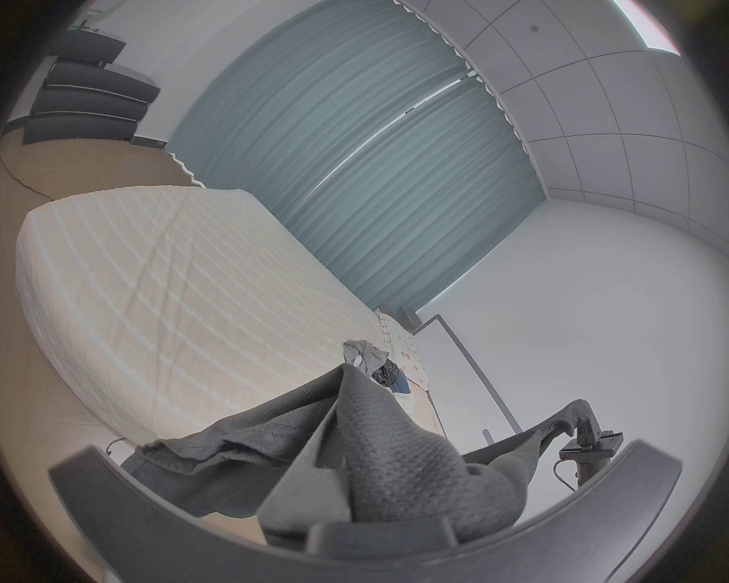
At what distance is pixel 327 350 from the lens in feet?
2.707

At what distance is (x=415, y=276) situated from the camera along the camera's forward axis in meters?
2.060

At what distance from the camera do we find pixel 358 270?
1.979m

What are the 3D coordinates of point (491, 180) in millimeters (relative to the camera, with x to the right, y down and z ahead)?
(1344, -1152, 1663)

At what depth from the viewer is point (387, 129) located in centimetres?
142.9

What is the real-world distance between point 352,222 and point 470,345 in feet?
4.856

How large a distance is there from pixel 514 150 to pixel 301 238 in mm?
2481

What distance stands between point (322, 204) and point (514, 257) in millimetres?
1939

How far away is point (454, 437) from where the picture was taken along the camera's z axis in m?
0.991

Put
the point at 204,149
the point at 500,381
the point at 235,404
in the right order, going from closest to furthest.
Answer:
1. the point at 235,404
2. the point at 500,381
3. the point at 204,149

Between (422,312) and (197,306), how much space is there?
2064 mm

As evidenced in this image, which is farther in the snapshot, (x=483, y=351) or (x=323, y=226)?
(x=323, y=226)

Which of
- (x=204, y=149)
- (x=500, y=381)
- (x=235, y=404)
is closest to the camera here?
(x=235, y=404)

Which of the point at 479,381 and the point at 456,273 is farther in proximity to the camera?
the point at 456,273

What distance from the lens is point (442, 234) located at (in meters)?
1.881

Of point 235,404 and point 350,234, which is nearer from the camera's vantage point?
point 235,404

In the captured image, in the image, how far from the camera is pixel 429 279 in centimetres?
209.1

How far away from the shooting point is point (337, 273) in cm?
197.5

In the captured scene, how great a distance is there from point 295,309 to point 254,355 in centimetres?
34.8

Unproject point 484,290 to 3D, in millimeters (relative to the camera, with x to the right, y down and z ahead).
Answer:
(1158, -4, 1705)

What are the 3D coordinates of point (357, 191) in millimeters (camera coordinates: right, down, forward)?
(-49, -896, 1657)

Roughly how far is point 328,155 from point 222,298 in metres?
1.550

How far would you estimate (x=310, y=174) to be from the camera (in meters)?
1.547
